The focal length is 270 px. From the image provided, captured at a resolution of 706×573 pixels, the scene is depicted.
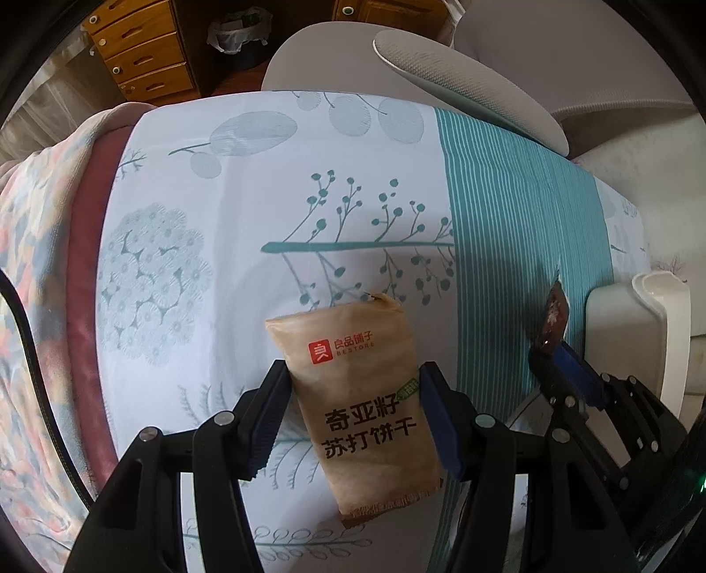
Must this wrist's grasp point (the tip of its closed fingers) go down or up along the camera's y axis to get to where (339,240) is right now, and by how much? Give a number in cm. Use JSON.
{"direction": "up", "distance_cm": 6.5}

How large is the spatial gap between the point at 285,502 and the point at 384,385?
0.314 ft

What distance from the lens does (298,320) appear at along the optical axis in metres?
0.116

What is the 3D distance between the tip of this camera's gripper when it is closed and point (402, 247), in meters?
0.070

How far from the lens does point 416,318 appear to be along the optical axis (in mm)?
143

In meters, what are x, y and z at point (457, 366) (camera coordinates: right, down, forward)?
(0.061, 0.039, 0.146)

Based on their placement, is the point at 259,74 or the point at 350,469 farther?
the point at 259,74

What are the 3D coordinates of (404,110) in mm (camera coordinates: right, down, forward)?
(37, -132, 154)

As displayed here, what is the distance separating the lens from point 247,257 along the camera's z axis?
129 millimetres

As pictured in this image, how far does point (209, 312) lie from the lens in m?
0.124

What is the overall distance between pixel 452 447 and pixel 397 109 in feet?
0.643

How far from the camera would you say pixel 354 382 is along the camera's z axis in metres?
0.114

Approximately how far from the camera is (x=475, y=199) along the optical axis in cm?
15.8

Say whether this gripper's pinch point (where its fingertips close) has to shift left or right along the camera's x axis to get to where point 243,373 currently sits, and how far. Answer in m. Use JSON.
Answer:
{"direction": "left", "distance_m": 0.054}

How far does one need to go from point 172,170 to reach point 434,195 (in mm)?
161

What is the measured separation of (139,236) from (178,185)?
0.037 m

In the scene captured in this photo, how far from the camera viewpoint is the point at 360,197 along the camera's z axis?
0.143m

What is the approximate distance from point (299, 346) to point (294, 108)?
0.146m

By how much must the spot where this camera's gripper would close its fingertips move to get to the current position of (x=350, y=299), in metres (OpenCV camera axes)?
(0.000, -0.035, 0.006)

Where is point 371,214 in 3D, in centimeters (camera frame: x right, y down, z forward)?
(1.1, -4.6, 14.3)

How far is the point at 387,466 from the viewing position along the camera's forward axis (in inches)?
4.58

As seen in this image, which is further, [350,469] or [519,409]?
[519,409]

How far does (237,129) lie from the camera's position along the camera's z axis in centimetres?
13.2

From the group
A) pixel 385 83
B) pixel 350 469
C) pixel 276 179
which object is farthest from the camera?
pixel 385 83

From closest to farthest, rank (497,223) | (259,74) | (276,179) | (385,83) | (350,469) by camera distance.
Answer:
1. (350,469)
2. (276,179)
3. (497,223)
4. (385,83)
5. (259,74)

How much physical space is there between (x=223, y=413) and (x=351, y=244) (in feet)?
0.329

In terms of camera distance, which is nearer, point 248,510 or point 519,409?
point 248,510
